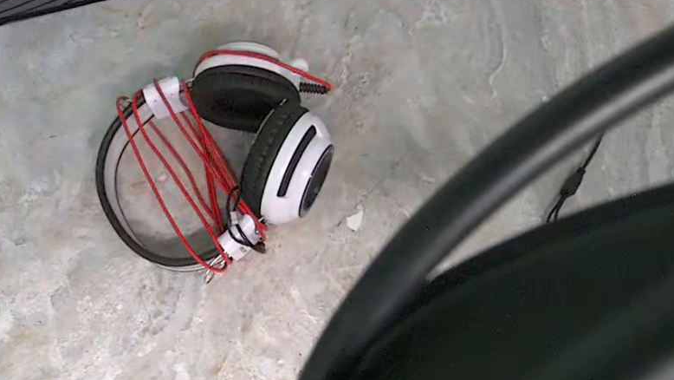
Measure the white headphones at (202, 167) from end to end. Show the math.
True size ~ 20.9 cm
Edge pixels: (108, 220), (307, 110)
Apparent size = sqrt((307 - 108)**2 + (220 - 110)**2) = 227 px
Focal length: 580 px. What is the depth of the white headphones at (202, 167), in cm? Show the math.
Depth = focal length * true size / apparent size = 580 * 20.9 / 227 = 53.4 cm
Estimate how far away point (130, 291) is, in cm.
53.0
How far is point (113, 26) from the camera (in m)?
0.631
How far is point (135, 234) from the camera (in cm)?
55.0
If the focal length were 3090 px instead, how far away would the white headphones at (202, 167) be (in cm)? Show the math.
Depth = focal length * true size / apparent size = 3090 * 20.9 / 227 = 284.5 cm
